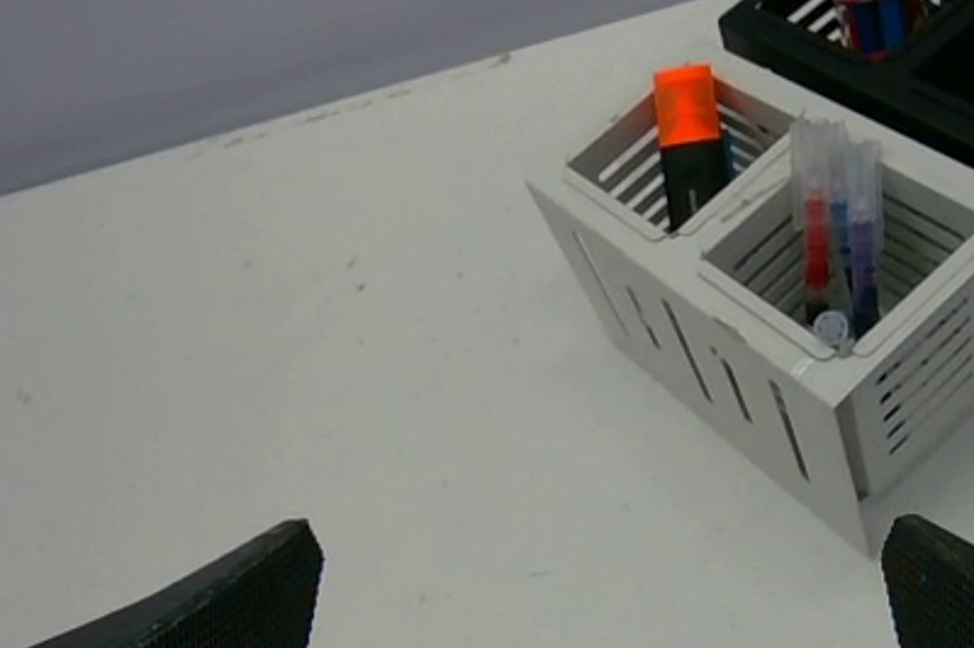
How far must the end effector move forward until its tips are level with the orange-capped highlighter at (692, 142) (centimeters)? Something like 27.0 centimeters.
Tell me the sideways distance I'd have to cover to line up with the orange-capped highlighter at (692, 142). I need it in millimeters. 36 millimeters to the right.
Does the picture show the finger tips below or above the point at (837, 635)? The finger tips appear above the point at (837, 635) in the picture.
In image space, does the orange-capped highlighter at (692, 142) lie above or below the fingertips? In the image, the orange-capped highlighter at (692, 142) is above the fingertips.
